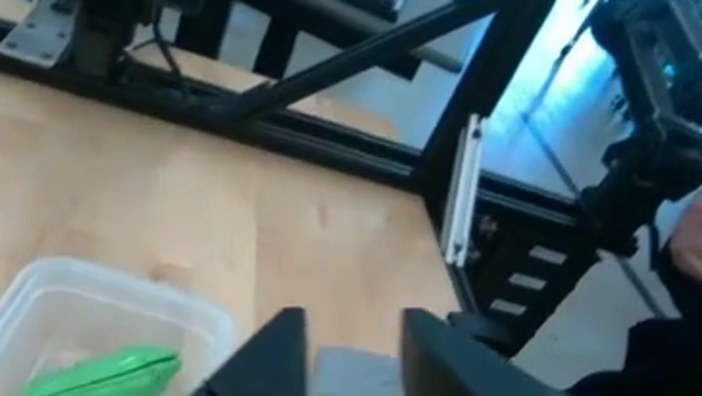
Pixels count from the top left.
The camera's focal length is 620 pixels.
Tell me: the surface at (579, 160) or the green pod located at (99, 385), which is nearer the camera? Looks like the green pod located at (99, 385).
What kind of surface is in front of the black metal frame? It is a light-coloured wooden tabletop.
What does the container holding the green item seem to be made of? It seems to be made of translucent plastic.
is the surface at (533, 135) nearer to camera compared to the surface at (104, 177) no
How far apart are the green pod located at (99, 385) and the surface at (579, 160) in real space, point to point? Roughly 3207 mm in a straight line.
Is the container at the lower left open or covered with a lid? It is open, with no lid on top.
